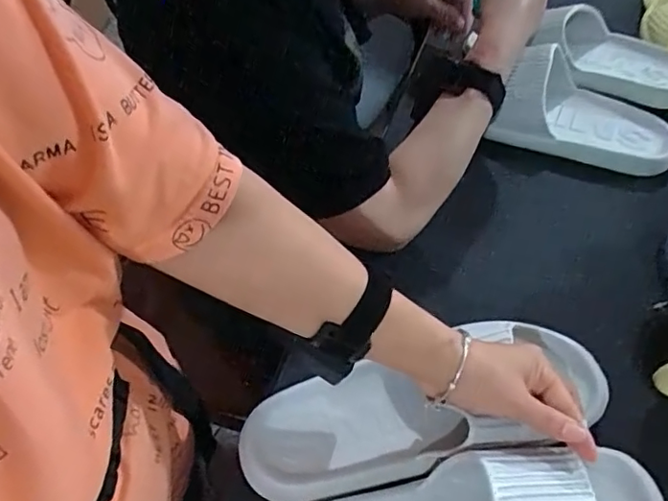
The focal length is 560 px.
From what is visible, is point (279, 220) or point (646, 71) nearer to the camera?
point (279, 220)

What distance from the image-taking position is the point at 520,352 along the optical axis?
1.298 feet

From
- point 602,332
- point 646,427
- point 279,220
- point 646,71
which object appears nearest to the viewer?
point 279,220

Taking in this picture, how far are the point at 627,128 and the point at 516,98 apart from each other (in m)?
0.14

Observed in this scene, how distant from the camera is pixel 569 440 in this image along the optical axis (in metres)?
0.38

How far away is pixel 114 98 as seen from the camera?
0.26 m

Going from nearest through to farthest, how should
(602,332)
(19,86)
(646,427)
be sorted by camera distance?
(19,86) → (646,427) → (602,332)

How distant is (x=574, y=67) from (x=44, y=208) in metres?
0.62

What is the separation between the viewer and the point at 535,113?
65.2 centimetres

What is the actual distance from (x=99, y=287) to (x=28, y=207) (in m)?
0.07

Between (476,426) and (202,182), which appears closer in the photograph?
(202,182)

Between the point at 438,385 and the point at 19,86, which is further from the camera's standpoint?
the point at 438,385

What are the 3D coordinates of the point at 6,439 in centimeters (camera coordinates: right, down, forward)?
(-13.9, 8.0, 23.2)

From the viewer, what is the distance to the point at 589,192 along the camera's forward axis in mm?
628

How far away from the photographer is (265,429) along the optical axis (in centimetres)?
43.9

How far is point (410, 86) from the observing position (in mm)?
772

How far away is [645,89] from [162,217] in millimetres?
612

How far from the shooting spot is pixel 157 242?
29.9cm

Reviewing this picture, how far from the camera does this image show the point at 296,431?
1.446ft

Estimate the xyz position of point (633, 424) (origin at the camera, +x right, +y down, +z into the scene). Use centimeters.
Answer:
(24.5, 14.3, 45.8)

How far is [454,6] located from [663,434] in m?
0.54

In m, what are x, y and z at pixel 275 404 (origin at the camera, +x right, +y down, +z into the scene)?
(-0.047, 0.124, 0.447)

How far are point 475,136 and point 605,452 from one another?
0.929 feet
